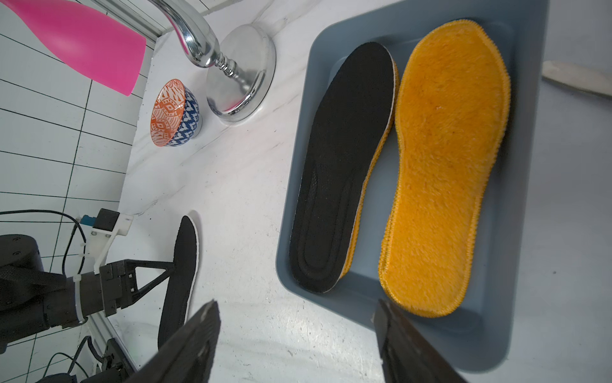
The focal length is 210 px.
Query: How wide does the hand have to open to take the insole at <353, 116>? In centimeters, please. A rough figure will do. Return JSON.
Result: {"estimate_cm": 7}
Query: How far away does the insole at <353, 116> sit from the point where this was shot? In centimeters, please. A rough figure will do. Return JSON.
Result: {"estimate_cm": 22}
